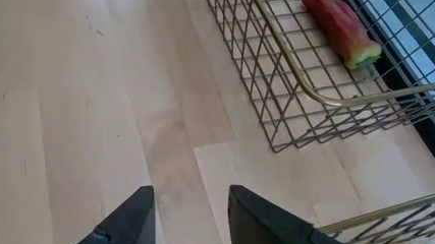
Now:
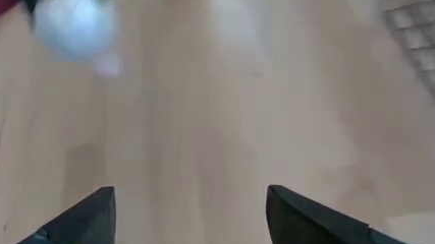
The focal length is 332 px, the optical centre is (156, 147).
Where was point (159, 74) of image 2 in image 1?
[6, 24]
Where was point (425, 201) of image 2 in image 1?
[220, 135]
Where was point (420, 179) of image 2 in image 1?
[218, 119]
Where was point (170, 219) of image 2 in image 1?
[11, 159]
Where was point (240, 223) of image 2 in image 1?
[78, 159]
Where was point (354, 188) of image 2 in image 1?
[172, 127]
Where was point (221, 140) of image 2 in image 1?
[64, 88]
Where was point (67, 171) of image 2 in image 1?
out of view
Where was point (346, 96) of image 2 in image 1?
[172, 55]
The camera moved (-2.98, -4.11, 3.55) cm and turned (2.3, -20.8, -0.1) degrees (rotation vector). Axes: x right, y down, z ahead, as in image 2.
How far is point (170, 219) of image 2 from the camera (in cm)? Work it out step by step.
In image 1: (11, 159)
Lens distortion: small
With the camera's turn undone = (11, 159) rotated by (-2.3, 20.8, 0.1) degrees = (140, 171)
Parallax in y = 171 - 219 = -48 px
Pixels from centre = 171 - 147 = 24 px
Depth = (focal length * move down - pixels from centre * move ahead) / parallax = (332 * (-4.11) - 24 * 3.55) / (-48) = (-1364.52 - 85.2) / (-48) = -1449.72 / (-48) = 30.2 cm
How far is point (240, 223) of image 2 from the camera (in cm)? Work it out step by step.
In image 1: (78, 159)
Lens distortion: small
With the camera's turn undone = (78, 159) rotated by (-2.3, 20.8, 0.1) degrees = (200, 172)
Parallax in y = 172 - 223 = -51 px
Pixels from centre = 172 - 147 = 25 px
Depth = (focal length * move down - pixels from centre * move ahead) / parallax = (332 * (-4.11) - 25 * 3.55) / (-51) = (-1364.52 - 88.75) / (-51) = -1453.27 / (-51) = 28.5 cm
